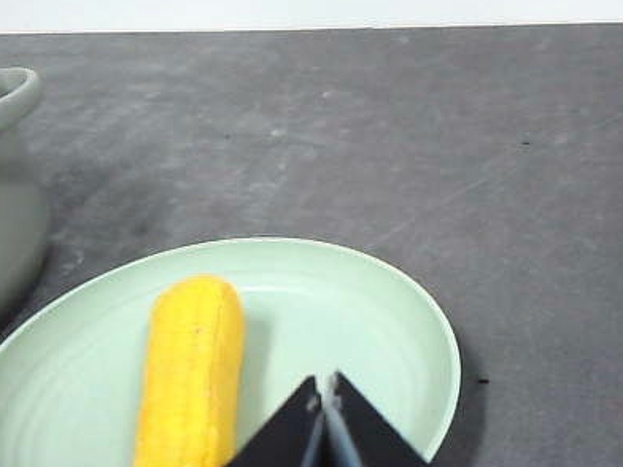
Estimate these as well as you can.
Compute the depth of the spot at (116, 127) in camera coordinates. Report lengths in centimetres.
approx. 61.3 cm

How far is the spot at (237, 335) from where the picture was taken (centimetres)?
approx. 31.2 cm

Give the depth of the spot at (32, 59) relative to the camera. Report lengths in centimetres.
approx. 82.1 cm

